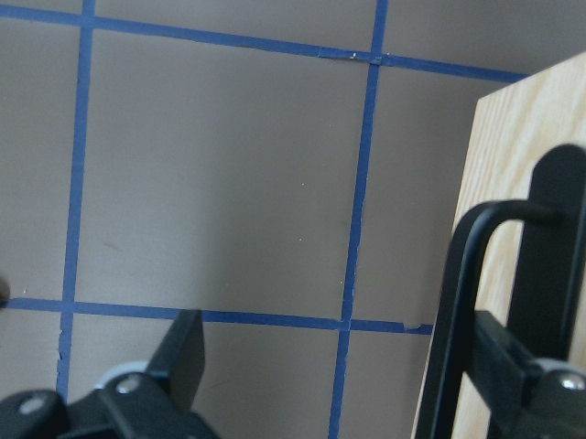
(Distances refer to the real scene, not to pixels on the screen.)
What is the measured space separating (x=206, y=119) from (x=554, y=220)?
28.4cm

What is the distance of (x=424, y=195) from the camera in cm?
38.0

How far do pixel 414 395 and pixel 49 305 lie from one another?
0.329 m

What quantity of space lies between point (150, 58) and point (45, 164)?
12.3 cm

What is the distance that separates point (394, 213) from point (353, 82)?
11.9 cm

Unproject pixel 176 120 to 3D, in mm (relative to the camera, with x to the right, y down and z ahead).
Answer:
(-104, -82, 358)

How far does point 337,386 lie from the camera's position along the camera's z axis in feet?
1.264

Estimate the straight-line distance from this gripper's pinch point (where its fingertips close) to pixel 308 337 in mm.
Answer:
231

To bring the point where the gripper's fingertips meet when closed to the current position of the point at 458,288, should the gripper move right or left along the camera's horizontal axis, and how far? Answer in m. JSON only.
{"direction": "right", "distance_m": 0.038}

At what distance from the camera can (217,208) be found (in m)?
0.366

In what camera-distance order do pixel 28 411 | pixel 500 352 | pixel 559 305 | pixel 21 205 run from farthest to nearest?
pixel 21 205 > pixel 559 305 > pixel 500 352 > pixel 28 411

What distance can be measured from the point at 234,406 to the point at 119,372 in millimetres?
104

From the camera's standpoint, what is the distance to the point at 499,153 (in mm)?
231

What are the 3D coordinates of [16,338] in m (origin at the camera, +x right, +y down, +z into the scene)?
(-0.238, 0.102, 0.358)

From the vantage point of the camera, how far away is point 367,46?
1.206ft

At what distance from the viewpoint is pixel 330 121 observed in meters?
0.369

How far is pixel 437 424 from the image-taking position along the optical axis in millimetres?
134

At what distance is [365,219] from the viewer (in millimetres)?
377

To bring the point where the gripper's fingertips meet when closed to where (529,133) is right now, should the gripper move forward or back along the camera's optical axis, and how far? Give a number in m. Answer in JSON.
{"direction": "forward", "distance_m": 0.046}

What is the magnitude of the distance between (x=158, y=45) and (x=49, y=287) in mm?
222

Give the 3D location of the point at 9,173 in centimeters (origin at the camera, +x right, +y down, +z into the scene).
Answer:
(-23.8, -3.7, 34.9)

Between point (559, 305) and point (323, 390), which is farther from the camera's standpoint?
point (323, 390)

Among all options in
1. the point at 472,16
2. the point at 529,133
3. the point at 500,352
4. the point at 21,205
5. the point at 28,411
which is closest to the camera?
the point at 28,411

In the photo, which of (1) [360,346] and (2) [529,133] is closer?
(2) [529,133]

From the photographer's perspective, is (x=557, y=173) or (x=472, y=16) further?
(x=472, y=16)

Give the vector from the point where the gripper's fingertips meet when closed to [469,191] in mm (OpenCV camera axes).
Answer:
(90, -55, 98)

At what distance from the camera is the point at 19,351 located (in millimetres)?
359
